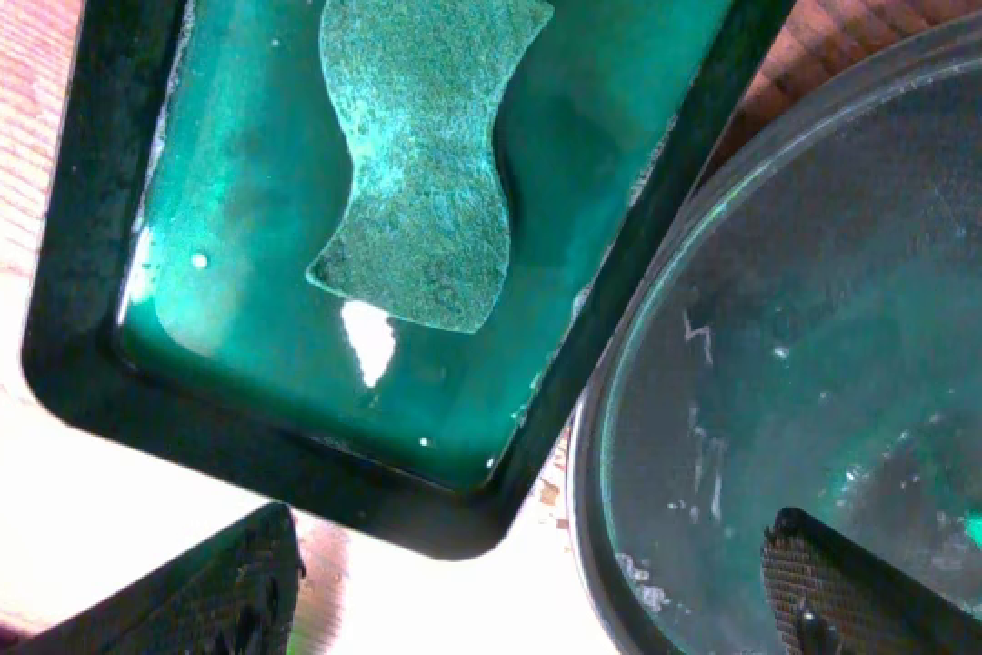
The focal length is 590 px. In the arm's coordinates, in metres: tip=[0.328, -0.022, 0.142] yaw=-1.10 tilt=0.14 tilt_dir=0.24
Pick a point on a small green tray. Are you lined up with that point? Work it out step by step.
Small green tray: at (93, 219)
Going straight down, the gripper lands at: (519, 293)
Offset right in the image ≈ -0.149 m
Offset up in the image ≈ 0.031 m
Image right, in the arm's axes = (cos(yaw), sin(yaw)) = (cos(-1.10), sin(-1.10)) = (0.454, -0.891)
Image up, in the arm's axes = (-sin(yaw), cos(yaw)) = (0.891, 0.454)
Move = offset right * image right + offset up * image up = -0.149 * (0.454, -0.891) + 0.031 * (0.891, 0.454) = (-0.040, 0.147) m
New position = tip + move = (0.328, -0.022) + (-0.040, 0.147) = (0.288, 0.125) m
Distance to move = sqrt((-0.040)^2 + 0.147^2) = 0.152 m
Lined up (within 0.02 m)? 0.152 >= 0.02, so no
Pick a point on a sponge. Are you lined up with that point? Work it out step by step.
Sponge: at (428, 166)
Going straight down, the gripper lands at: (519, 293)
Offset right in the image ≈ -0.032 m
Offset up in the image ≈ 0.050 m
Image right, in the arm's axes = (cos(yaw), sin(yaw)) = (cos(-1.10), sin(-1.10)) = (0.454, -0.891)
Image up, in the arm's axes = (-sin(yaw), cos(yaw)) = (0.891, 0.454)
Move = offset right * image right + offset up * image up = -0.032 * (0.454, -0.891) + 0.050 * (0.891, 0.454) = (0.030, 0.051) m
New position = tip + move = (0.328, -0.022) + (0.030, 0.051) = (0.358, 0.029) m
Distance to move = sqrt(0.030^2 + 0.051^2) = 0.059 m
Lined up (within 0.02 m)? 0.059 >= 0.02, so no
